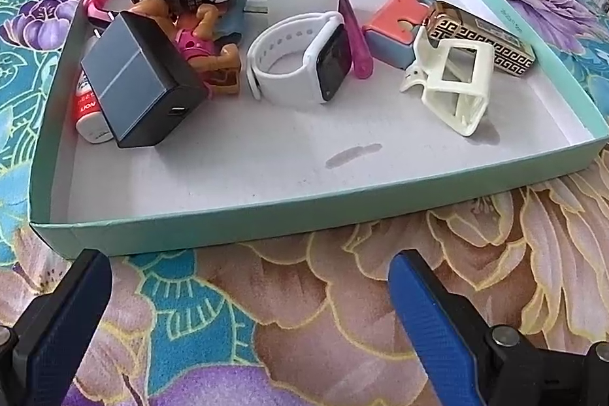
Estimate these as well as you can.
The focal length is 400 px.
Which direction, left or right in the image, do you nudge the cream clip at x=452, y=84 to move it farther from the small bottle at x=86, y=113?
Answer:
Right.
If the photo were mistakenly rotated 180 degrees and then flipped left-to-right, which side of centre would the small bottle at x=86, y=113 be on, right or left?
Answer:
Left.
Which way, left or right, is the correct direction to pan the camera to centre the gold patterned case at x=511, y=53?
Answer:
Right.
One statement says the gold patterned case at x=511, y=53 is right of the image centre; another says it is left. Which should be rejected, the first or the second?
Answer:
The second.
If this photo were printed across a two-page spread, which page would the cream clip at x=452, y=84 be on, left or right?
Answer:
Right.
